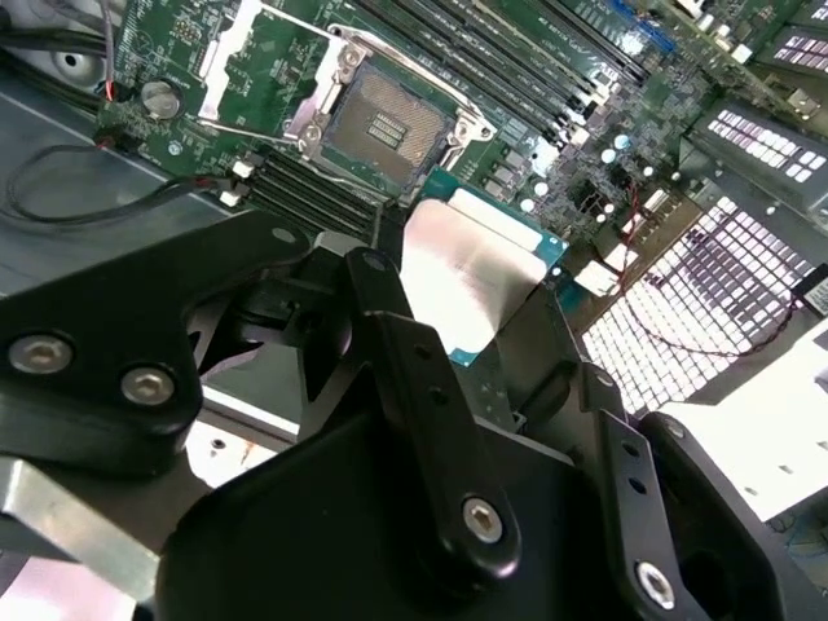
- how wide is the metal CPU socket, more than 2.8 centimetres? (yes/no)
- yes
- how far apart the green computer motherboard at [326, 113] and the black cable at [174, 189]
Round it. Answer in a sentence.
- Between the green computer motherboard at [326, 113] and the black cable at [174, 189], the distance is 9 centimetres.
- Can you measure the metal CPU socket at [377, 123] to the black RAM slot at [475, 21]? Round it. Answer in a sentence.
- The direct distance between the metal CPU socket at [377, 123] and the black RAM slot at [475, 21] works out to 7 centimetres.
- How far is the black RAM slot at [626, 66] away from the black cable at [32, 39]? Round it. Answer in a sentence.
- As the crow flies, the black RAM slot at [626, 66] to the black cable at [32, 39] is 32 centimetres.
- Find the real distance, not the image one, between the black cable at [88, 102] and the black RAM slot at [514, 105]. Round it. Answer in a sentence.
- As the crow flies, the black cable at [88, 102] to the black RAM slot at [514, 105] is 25 centimetres.
